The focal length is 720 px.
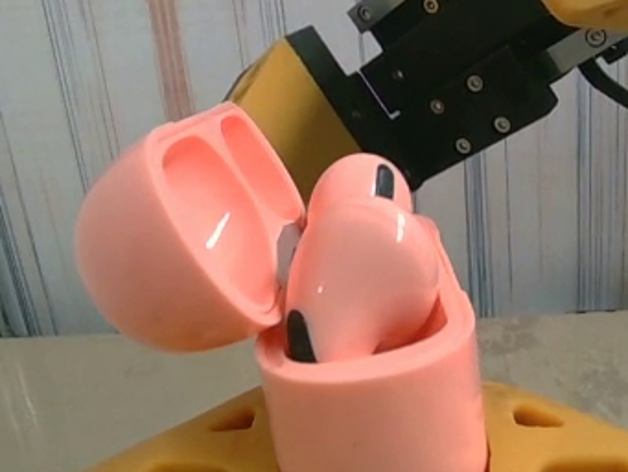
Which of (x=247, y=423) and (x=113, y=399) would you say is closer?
(x=247, y=423)

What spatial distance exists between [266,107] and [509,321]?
0.555m

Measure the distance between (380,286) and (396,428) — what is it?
1.3 centimetres

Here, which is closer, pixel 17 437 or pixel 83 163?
pixel 17 437

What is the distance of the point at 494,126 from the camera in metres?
0.213

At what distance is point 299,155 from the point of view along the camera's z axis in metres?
0.203

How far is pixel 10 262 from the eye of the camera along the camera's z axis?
84.8 cm

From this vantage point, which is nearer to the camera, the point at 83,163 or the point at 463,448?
the point at 463,448

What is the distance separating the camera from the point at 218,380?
0.683 meters

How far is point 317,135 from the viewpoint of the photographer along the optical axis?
211mm

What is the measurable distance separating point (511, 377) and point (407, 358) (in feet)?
1.949

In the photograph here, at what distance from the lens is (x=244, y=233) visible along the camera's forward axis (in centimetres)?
8.2

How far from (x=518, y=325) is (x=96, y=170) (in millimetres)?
468

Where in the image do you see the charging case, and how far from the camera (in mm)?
(378, 458), 69 mm

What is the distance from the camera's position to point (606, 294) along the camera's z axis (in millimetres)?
765

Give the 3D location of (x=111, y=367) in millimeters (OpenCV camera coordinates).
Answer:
(-193, 124, 727)

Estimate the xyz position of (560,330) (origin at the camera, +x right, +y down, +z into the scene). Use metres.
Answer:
(0.235, 0.090, 0.678)

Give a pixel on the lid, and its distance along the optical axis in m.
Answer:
[183, 236], 0.073 m

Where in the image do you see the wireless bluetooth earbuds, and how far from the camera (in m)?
(360, 264), 0.071 m

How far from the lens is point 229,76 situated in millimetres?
728
